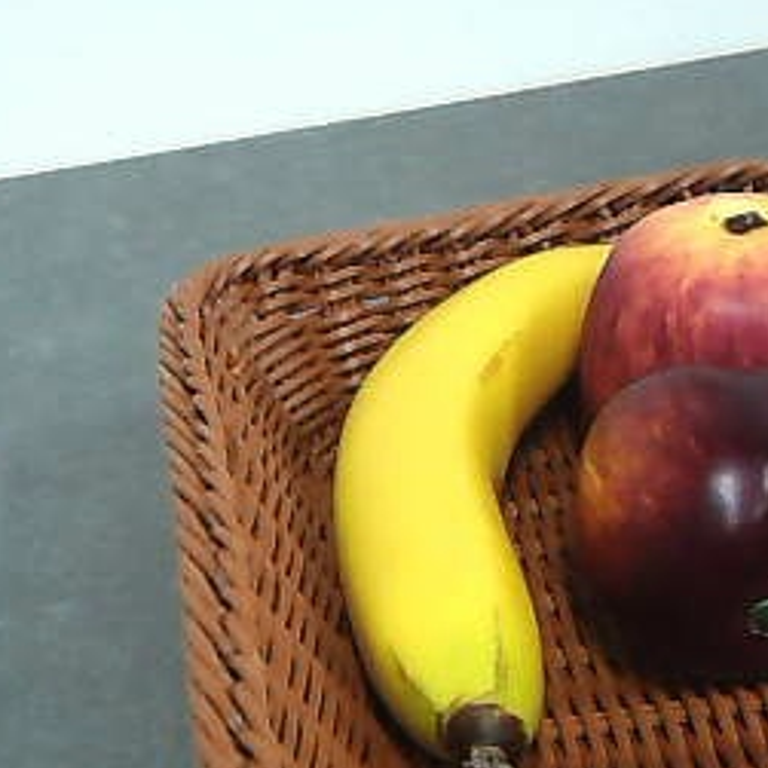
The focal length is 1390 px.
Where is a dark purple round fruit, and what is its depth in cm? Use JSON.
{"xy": [745, 503], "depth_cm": 26.8}
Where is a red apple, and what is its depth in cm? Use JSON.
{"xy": [745, 279], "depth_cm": 31.2}
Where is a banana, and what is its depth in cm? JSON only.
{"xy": [432, 579], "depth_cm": 27.4}
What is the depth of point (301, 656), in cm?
26.7
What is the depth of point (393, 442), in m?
0.319
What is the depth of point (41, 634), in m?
0.364
